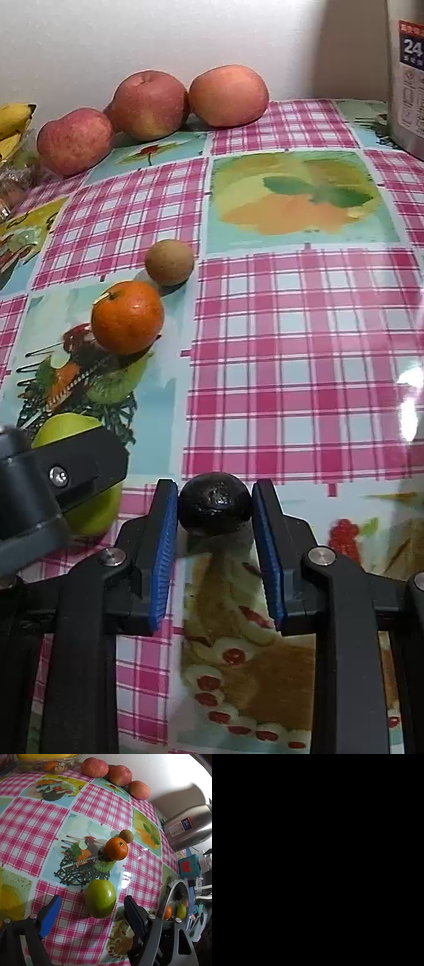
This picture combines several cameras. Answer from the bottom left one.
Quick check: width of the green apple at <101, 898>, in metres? 0.038 metres
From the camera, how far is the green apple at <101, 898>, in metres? 0.106 metres
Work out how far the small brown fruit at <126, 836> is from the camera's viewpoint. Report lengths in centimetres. 15.9 centimetres
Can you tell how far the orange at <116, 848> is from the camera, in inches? 5.3 inches
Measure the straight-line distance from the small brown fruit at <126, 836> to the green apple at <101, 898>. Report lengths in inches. 4.5 inches
